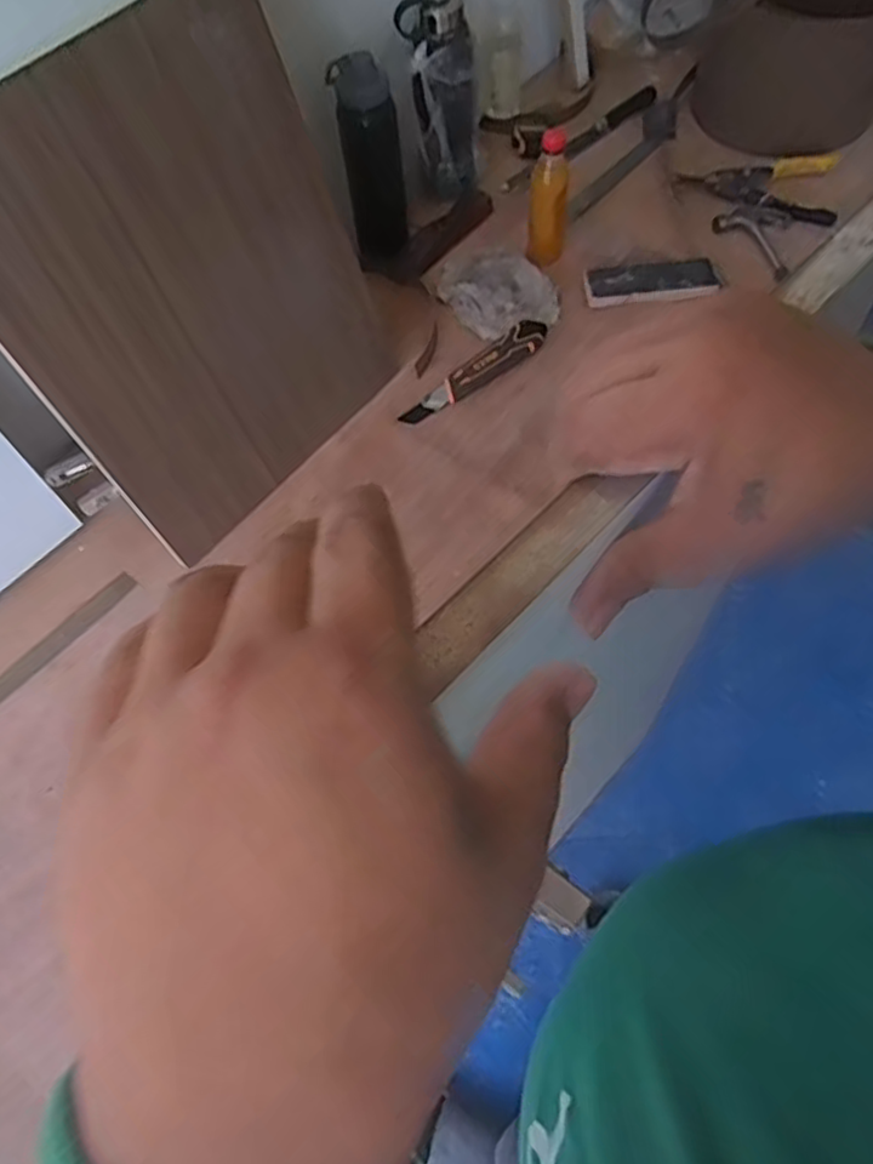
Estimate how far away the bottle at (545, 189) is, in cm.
105.7
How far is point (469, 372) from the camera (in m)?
1.01
